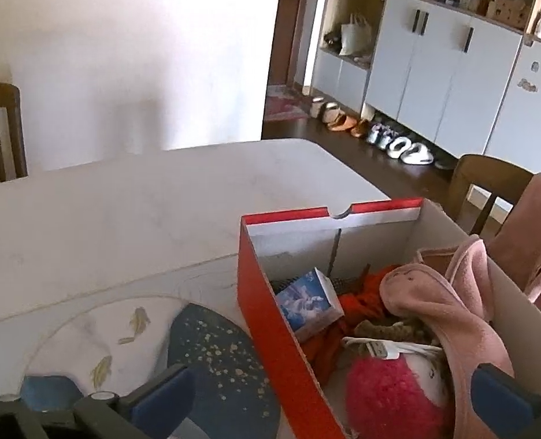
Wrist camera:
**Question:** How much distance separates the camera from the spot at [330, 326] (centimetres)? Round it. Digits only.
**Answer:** 38

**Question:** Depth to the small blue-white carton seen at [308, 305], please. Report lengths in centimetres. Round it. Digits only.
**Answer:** 37

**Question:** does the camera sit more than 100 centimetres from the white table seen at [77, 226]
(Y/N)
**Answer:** N.

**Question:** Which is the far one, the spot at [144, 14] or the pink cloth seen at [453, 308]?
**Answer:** spot at [144, 14]

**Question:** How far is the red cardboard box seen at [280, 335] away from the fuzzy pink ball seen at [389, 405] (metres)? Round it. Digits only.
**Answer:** 0.10

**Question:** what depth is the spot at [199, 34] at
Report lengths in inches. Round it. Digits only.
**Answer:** 51

